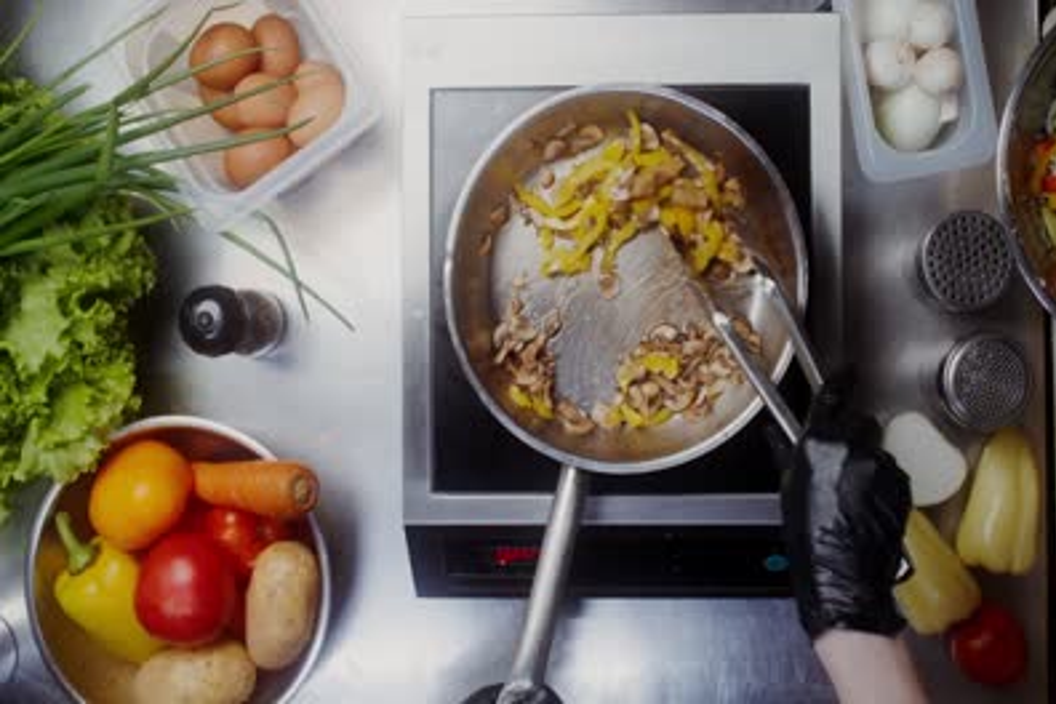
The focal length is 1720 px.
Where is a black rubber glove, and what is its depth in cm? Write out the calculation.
Pixel: (844, 518)
Edge pixels: (830, 380), (852, 628)
Apparent size = sqrt((852 - 830)^2 + (628 - 380)^2) = 249 px
True size: about 16.8 cm
Depth = focal length * true size / apparent size = 1720 * 16.8 / 249 = 116.0 cm
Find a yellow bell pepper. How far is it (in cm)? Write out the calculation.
Pixel: (102, 596)
Edge pixels: (60, 513), (140, 662)
Apparent size = sqrt((140 - 60)^2 + (662 - 513)^2) = 169 px
True size: about 11.9 cm
Depth = focal length * true size / apparent size = 1720 * 11.9 / 169 = 121.1 cm
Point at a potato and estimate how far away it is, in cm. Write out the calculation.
Pixel: (281, 604)
Edge pixels: (270, 668), (292, 542)
Apparent size = sqrt((292 - 270)^2 + (668 - 542)^2) = 128 px
True size: about 8.8 cm
Depth = focal length * true size / apparent size = 1720 * 8.8 / 128 = 118.3 cm
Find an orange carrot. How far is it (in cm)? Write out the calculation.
Pixel: (257, 486)
Edge pixels: (196, 478), (318, 494)
Apparent size = sqrt((318 - 196)^2 + (494 - 478)^2) = 123 px
True size: about 8.6 cm
Depth = focal length * true size / apparent size = 1720 * 8.6 / 123 = 120.3 cm
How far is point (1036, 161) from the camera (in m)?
1.260
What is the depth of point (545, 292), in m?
1.261
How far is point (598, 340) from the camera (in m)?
1.258
